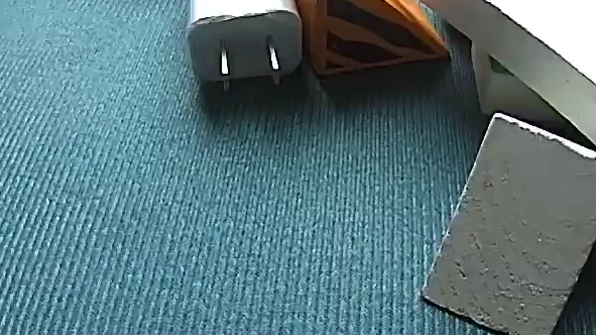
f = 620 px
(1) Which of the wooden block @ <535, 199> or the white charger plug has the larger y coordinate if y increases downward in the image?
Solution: the wooden block
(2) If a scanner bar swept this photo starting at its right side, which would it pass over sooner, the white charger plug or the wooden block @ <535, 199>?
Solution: the wooden block
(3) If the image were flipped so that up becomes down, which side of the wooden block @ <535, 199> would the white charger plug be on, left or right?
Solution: left
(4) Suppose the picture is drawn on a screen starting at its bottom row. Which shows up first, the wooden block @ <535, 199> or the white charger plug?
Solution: the wooden block
